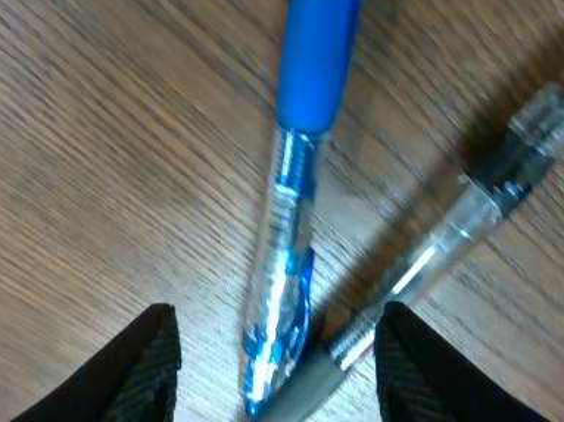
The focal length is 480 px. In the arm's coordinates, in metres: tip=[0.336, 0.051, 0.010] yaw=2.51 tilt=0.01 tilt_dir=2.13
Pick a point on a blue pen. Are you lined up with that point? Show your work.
Blue pen: at (332, 31)
Spot straight below the gripper: (277, 280)
Gap right in the image ≈ 0.009 m
Gap up in the image ≈ 0.057 m
Image right, in the arm's axes = (cos(yaw), sin(yaw)) = (cos(2.51), sin(2.51)) = (-0.807, 0.590)
Image up, in the arm's axes = (-sin(yaw), cos(yaw)) = (-0.590, -0.807)
Move = gap right · image right + gap up · image up = 0.009 · (-0.807, 0.590) + 0.057 · (-0.590, -0.807) = (-0.041, -0.041) m
New position = tip + move = (0.336, 0.051) + (-0.041, -0.041) = (0.295, 0.010) m
Length of the move = √((-0.041)² + (-0.041)²) = 0.058 m
Lined up (within 0.02 m)? 0.058 ≥ 0.02, so no
